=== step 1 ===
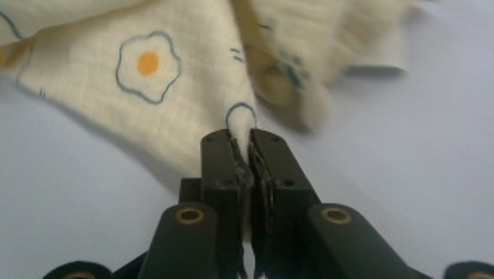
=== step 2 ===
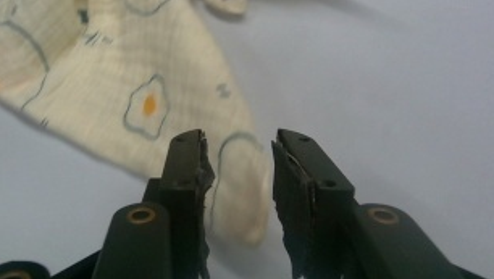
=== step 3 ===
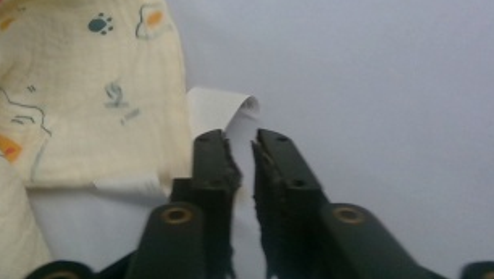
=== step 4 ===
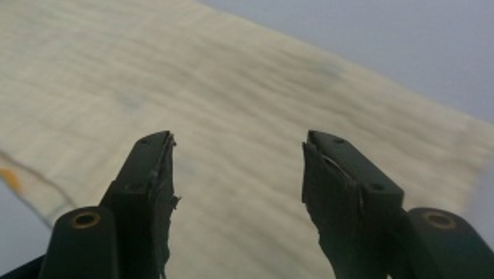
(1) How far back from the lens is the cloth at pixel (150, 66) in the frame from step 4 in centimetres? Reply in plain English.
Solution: Looks like 19.6 cm.
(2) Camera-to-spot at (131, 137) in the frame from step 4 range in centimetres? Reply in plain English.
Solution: Maybe 17.4 cm.
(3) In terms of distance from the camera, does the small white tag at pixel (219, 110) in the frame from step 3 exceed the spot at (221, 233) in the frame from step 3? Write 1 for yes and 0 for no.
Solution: 1
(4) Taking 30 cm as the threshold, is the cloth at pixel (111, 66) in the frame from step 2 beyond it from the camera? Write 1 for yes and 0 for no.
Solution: 0
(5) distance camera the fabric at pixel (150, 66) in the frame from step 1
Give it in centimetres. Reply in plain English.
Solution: Somewhere near 12.3 cm.
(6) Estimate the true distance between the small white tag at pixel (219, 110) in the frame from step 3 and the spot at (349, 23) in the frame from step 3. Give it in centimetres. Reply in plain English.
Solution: About 10.5 cm.
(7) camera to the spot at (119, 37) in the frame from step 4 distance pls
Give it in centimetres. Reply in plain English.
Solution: 20.6 cm.
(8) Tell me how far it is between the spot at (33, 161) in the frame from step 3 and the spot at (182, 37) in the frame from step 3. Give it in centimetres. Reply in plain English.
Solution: Somewhere around 10.6 cm.
